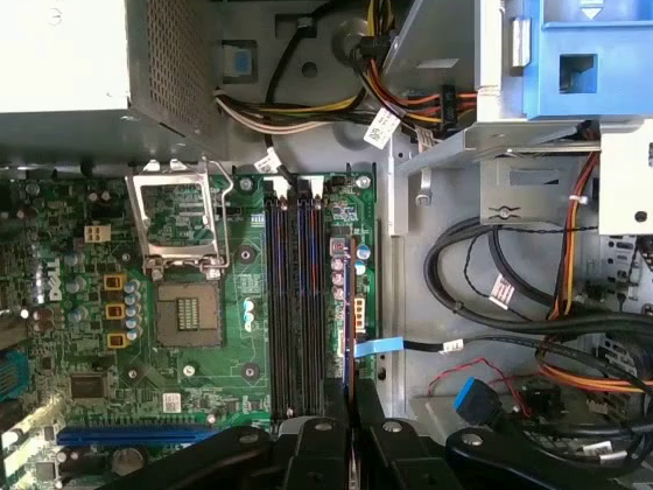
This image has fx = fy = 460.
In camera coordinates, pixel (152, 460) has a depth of 11.6 in.
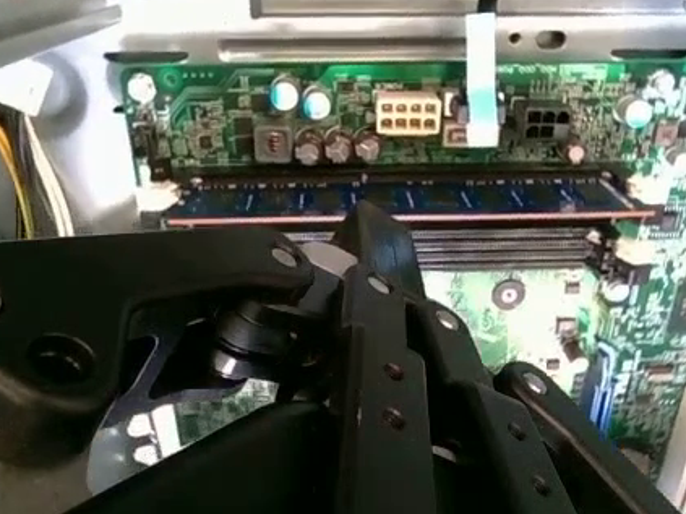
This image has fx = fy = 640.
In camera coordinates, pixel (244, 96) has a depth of 7.6 in.
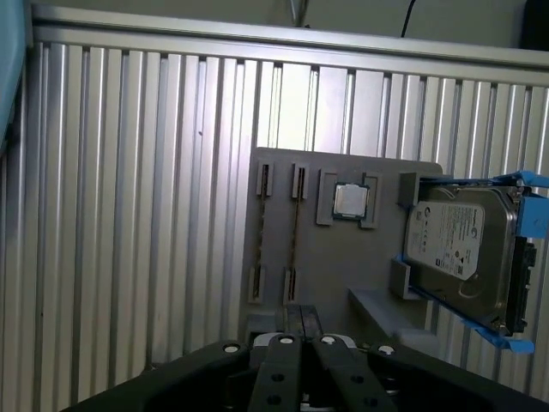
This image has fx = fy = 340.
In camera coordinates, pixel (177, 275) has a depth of 14.4 in.
